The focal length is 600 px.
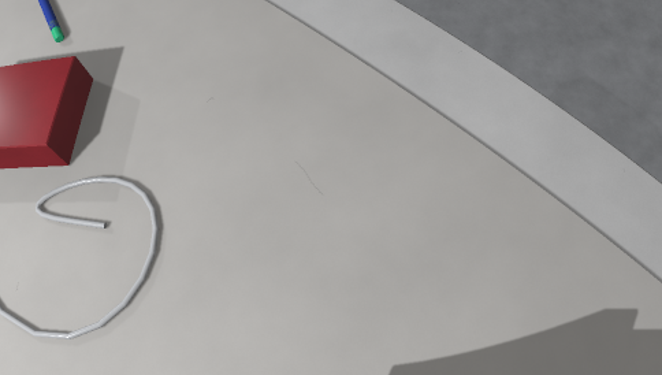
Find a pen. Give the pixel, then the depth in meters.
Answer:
(45, 4), 0.394 meters

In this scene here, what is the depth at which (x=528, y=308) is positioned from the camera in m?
0.26

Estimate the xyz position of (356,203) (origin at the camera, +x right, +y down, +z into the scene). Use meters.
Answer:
(0.013, 0.008, 0.299)

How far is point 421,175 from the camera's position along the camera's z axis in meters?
0.30

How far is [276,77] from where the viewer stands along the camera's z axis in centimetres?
34.0

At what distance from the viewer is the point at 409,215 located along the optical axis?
292mm

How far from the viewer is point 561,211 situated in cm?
28.2

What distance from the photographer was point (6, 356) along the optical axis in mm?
289

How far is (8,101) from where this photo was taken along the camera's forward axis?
0.33 metres

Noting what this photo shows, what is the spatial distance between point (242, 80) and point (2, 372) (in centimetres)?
21.5

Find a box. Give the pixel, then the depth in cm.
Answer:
[21,115], 32.4 cm

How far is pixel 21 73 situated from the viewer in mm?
340

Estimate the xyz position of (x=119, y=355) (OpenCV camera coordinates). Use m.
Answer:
(-0.107, 0.083, 0.281)
